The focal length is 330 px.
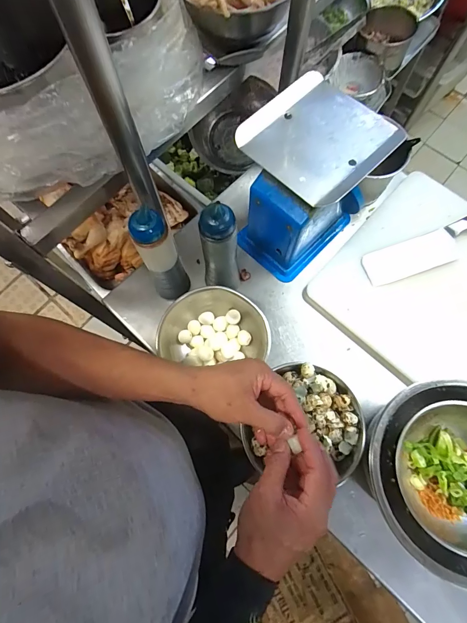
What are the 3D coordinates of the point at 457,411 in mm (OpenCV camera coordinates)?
(306, 137, 452)

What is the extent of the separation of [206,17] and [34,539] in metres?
0.588

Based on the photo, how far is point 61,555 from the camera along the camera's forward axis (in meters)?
0.212

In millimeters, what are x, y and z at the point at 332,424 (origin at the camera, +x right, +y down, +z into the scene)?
(140, 160, 467)

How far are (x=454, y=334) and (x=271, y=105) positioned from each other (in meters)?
0.476

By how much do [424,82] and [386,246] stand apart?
1251 mm

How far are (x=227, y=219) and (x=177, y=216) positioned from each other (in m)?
0.438

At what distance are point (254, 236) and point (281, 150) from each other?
18.7 centimetres

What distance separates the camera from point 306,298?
23.58 inches

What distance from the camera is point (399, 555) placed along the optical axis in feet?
1.592

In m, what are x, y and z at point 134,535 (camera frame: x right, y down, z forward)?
(-0.081, 0.183, 0.269)

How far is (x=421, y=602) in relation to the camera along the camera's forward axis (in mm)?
474

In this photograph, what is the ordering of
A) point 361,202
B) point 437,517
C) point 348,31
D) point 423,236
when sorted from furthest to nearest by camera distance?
point 348,31
point 423,236
point 361,202
point 437,517

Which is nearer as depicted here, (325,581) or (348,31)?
(348,31)

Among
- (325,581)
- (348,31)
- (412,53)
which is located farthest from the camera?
(325,581)

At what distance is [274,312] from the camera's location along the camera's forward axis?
0.590 metres

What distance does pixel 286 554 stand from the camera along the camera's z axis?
31.1 centimetres

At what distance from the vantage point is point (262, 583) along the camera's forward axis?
1.045 ft

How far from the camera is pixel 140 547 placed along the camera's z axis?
27.0 cm

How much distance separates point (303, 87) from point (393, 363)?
43.7 cm

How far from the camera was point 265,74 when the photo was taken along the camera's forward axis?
917 mm

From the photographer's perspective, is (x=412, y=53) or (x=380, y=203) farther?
(x=412, y=53)
